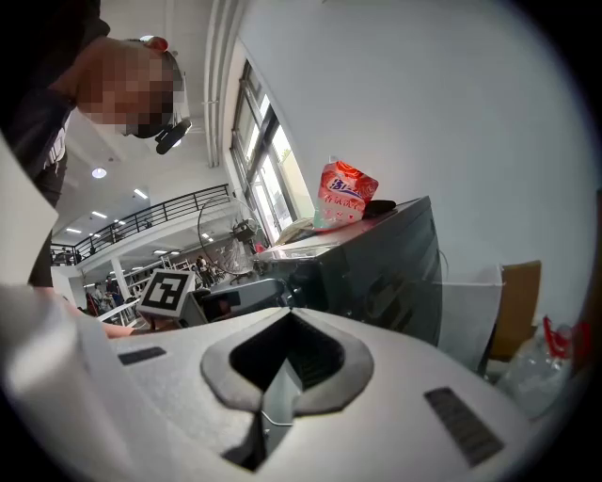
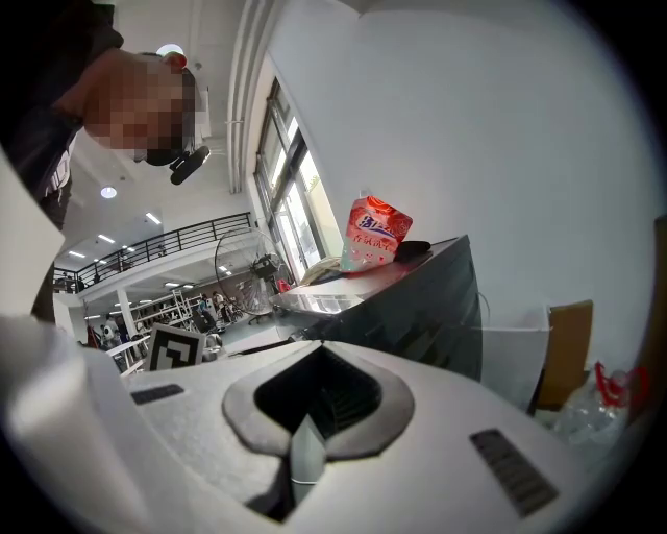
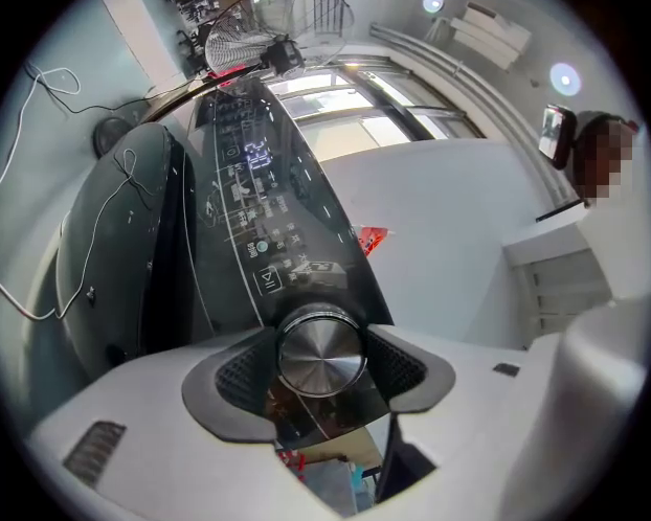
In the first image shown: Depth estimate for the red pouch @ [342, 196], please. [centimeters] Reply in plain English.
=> About 41.6 cm from the camera.
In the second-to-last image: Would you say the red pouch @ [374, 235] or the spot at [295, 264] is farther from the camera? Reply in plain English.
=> The spot at [295, 264] is deeper.
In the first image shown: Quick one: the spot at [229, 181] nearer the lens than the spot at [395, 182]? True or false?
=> false
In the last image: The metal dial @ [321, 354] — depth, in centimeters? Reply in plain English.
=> Roughly 8.7 cm from the viewpoint.
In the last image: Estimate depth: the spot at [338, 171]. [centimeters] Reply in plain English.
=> 98.3 cm, roughly.
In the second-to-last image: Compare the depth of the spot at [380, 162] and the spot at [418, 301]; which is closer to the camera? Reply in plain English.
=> Going with the spot at [418, 301].
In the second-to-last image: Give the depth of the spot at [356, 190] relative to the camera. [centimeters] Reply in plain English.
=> Somewhere near 100.6 cm.
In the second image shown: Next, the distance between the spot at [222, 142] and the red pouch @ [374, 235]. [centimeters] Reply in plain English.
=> Roughly 565.1 cm in a straight line.
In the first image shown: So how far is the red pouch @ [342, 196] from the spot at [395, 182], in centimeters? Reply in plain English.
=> roughly 46.3 cm
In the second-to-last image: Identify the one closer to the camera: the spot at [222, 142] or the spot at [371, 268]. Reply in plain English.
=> The spot at [371, 268] sits closer.
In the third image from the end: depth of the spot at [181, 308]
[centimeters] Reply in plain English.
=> That's 12.6 cm.
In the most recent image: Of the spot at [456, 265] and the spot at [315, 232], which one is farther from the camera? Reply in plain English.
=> I think the spot at [456, 265].
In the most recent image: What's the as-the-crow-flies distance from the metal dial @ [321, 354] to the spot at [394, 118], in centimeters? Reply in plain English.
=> 250.2 cm or so.
